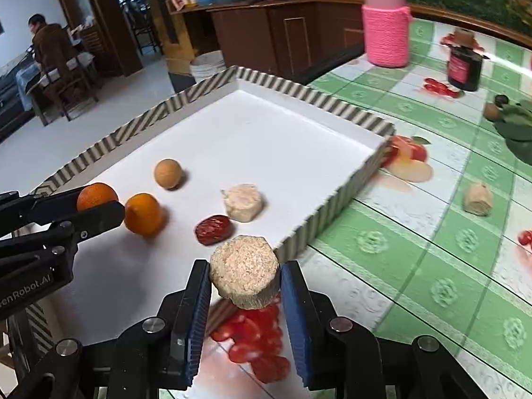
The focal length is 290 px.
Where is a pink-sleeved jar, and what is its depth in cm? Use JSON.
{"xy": [385, 16], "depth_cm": 33.5}
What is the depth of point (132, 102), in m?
2.490
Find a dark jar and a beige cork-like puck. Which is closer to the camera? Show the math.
Dark jar: pixel (464, 63), depth ≈ 29.4 cm
Beige cork-like puck: pixel (244, 269), depth ≈ 11.6 cm
Compare the depths: 11.6 < 29.4
Closer: beige cork-like puck
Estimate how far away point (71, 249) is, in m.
0.134
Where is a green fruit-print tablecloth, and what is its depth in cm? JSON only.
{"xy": [450, 285], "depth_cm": 15.6}
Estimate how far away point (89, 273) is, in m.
0.218
